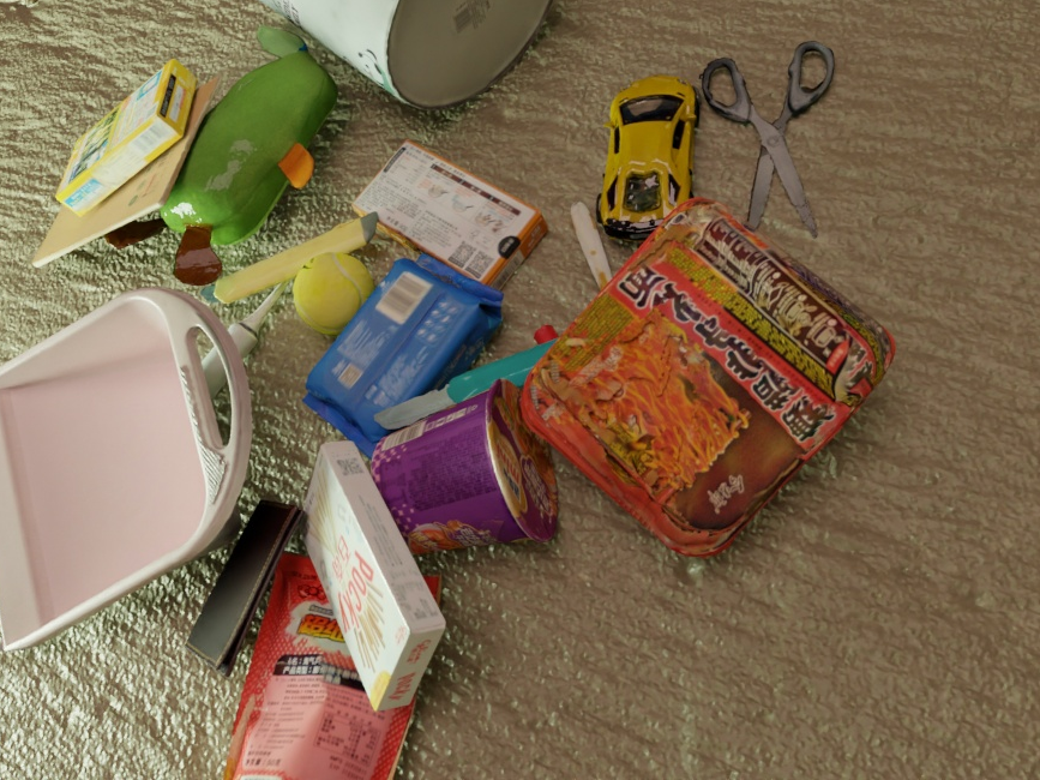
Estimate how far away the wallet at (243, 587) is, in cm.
78.4
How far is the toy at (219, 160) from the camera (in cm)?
95.1
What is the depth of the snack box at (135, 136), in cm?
96.5
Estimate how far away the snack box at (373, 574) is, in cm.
71.3
